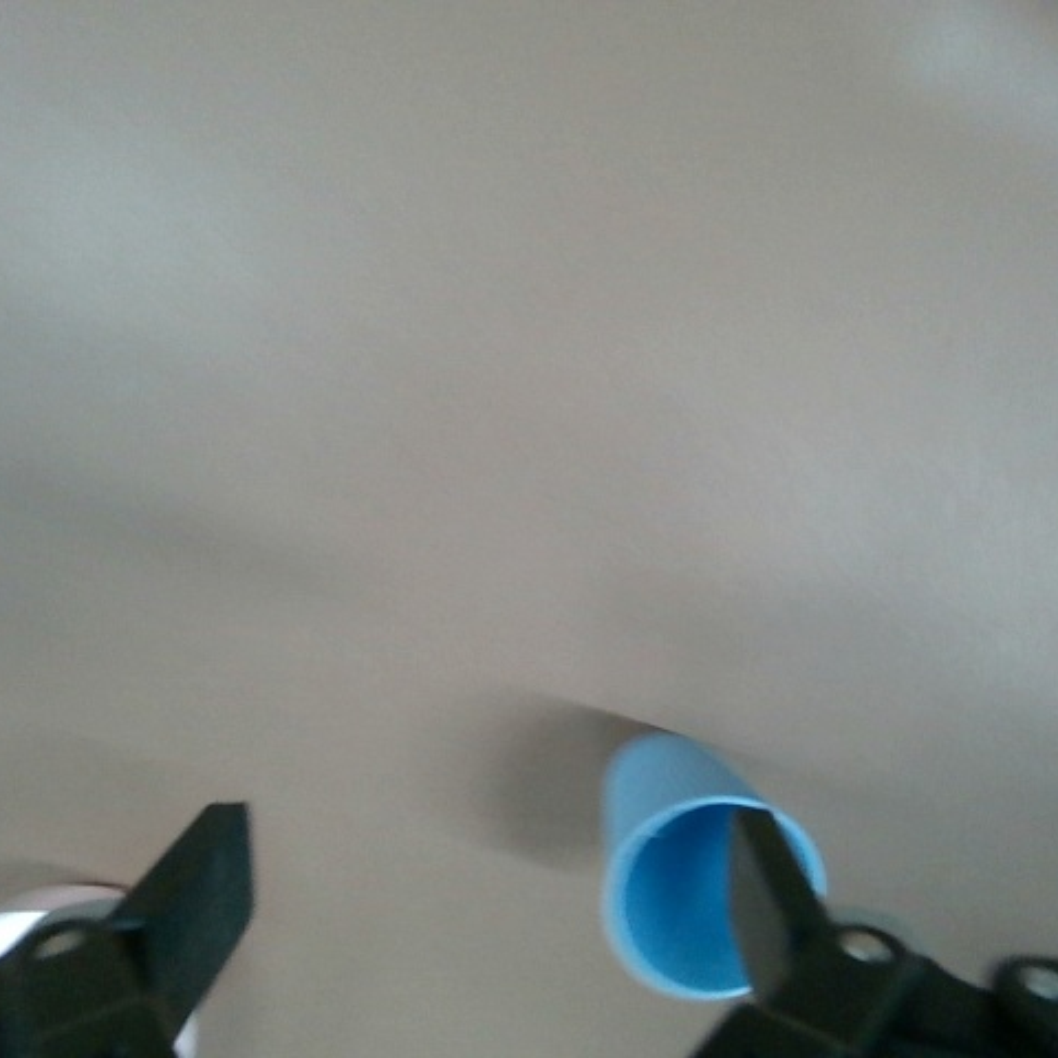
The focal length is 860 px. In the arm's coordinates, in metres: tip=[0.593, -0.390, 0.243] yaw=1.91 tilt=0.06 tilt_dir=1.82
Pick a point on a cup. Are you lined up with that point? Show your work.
Cup: at (675, 799)
Going straight down, the gripper lands at: (490, 626)
Error right in the picture: about 0.066 m
Error up in the picture: about -0.048 m
Picture right, in the arm's axes = (cos(yaw), sin(yaw)) = (cos(1.91), sin(1.91)) = (-0.333, 0.943)
Picture up, in the arm's axes = (-sin(yaw), cos(yaw)) = (-0.943, -0.333)
Move = error right * picture right + error up * picture up = 0.066 * (-0.333, 0.943) + (-0.048) * (-0.943, -0.333) = (0.023, 0.078) m
Goal = tip + move = (0.593, -0.390) + (0.023, 0.078) = (0.616, -0.312) m
Distance to move = sqrt(0.023^2 + 0.078^2) = 0.081 m
Lined up (within 0.02 m)? 0.081 >= 0.02, so no
